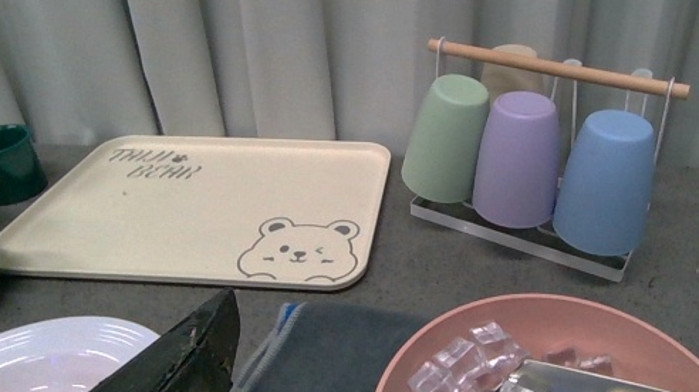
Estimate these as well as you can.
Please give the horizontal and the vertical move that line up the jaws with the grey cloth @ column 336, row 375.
Translate 66 mm to the left and 269 mm down.
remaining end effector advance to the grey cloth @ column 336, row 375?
About 213 mm along the axis.
